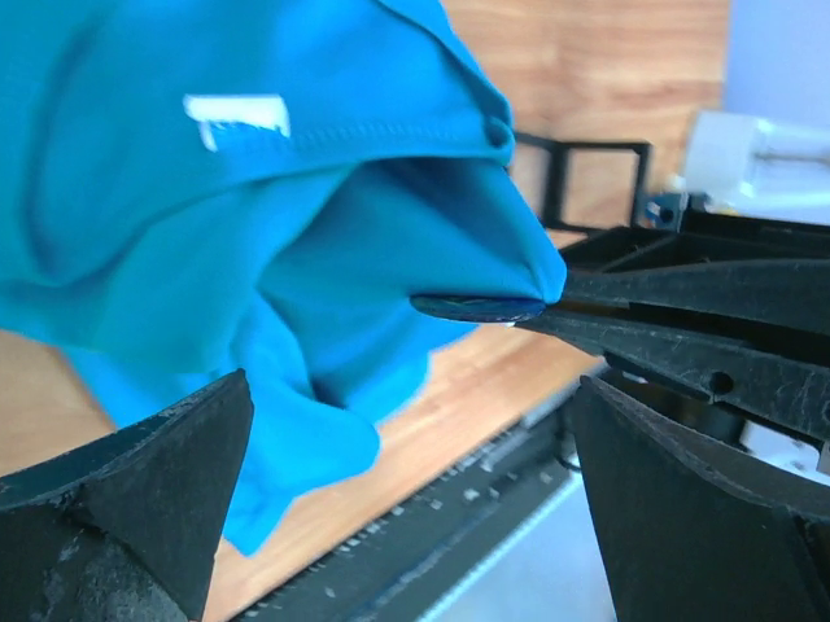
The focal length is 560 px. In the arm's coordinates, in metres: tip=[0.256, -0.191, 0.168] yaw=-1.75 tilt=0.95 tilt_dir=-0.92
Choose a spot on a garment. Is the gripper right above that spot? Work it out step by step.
Garment: at (193, 249)
Spot straight below the gripper: (175, 287)
Gap right in the picture ≈ -0.028 m (measured parallel to the ground, though from here the point appears right of the landing spot)
Gap up in the picture ≈ 0.031 m
Picture right, in the arm's axes = (cos(yaw), sin(yaw)) = (cos(-1.75), sin(-1.75)) = (-0.178, -0.984)
Picture up, in the arm's axes = (-sin(yaw), cos(yaw)) = (0.984, -0.178)
Move = gap right × picture right + gap up × picture up = -0.028 × (-0.178, -0.984) + 0.031 × (0.984, -0.178) = (0.035, 0.022) m
Target = tip + move = (0.256, -0.191) + (0.035, 0.022) = (0.291, -0.169) m
Length of the move = √(0.035² + 0.022²) = 0.041 m
Lined up (within 0.02 m)? 0.041 ≥ 0.02, so no
